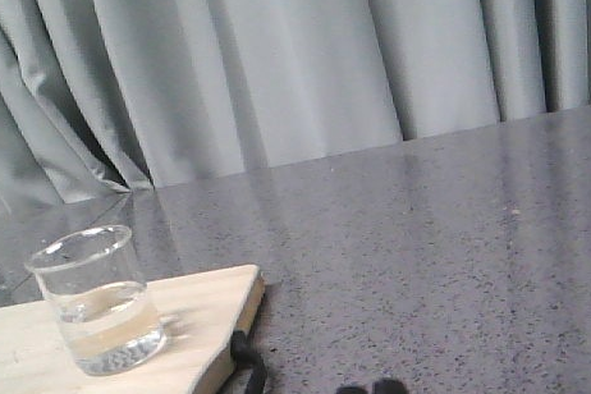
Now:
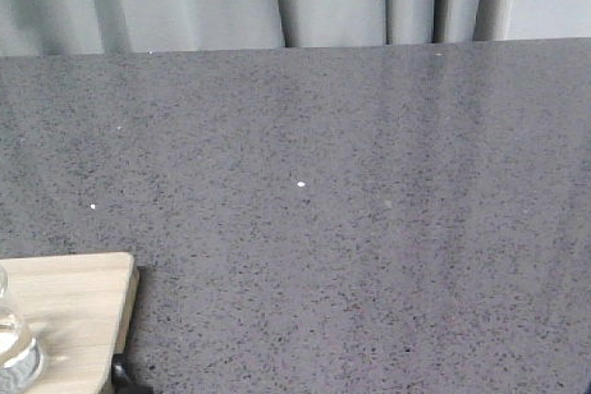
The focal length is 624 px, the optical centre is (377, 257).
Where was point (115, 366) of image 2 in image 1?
[235, 340]
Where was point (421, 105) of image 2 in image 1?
[541, 149]
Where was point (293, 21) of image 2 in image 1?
[409, 117]
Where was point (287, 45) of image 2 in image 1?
[405, 139]
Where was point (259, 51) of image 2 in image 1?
[380, 147]
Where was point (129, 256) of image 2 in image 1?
[255, 266]
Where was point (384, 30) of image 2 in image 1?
[496, 110]
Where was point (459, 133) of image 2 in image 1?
[586, 158]
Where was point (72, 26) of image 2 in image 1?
[220, 153]
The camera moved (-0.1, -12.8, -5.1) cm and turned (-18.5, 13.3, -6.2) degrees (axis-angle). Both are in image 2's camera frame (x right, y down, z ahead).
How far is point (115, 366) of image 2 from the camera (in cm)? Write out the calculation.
Match in image 1: (235, 340)
Lens distortion: small
Without the rotation = (235, 340) rotated by (18.5, -13.3, 6.2) degrees = (69, 108)
Shift in y = 108 - 366 = -258 px
Pixels from centre = 108 - 257 = -149 px
Depth = (focal length × move down - pixels from centre × move ahead) / shift = (624 × (-12.8) - (-149) × (-5.1)) / (-258) = (-7987.2 - 759.9) / (-258) = -8747.1 / (-258) = 33.9 cm
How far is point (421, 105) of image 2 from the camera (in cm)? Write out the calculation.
Match in image 1: (541, 149)
Lens distortion: small
Without the rotation = (541, 149) rotated by (18.5, -13.3, 6.2) degrees = (424, -58)
Shift in y = -58 - 105 = -163 px
Pixels from centre = -58 - 257 = -315 px
Depth = (focal length × move down - pixels from centre × move ahead) / shift = (624 × (-12.8) - (-315) × (-5.1)) / (-163) = (-7987.2 - 1606.5) / (-163) = -9593.7 / (-163) = 58.9 cm
